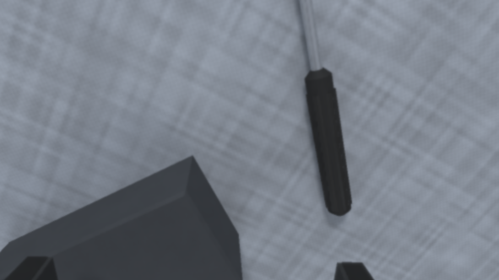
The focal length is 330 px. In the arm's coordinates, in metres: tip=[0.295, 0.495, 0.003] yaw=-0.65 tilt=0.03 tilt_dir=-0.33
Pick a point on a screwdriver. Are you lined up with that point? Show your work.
Screwdriver: pixel (322, 107)
Going straight down, the gripper lands at: (199, 228)
Error right in the image ≈ 0.052 m
Error up in the image ≈ 0.044 m
Image right, in the arm's axes = (cos(yaw), sin(yaw)) = (cos(-0.65), sin(-0.65)) = (0.796, -0.605)
Image up, in the arm's axes = (-sin(yaw), cos(yaw)) = (0.605, 0.796)
Move = error right * image right + error up * image up = 0.052 * (0.796, -0.605) + 0.044 * (0.605, 0.796) = (0.068, 0.004) m
Target = tip + move = (0.295, 0.495) + (0.068, 0.004) = (0.363, 0.499) m
Length of the move = sqrt(0.068^2 + 0.004^2) = 0.068 m
Lined up (within 0.02 m)? 0.068 >= 0.02, so no
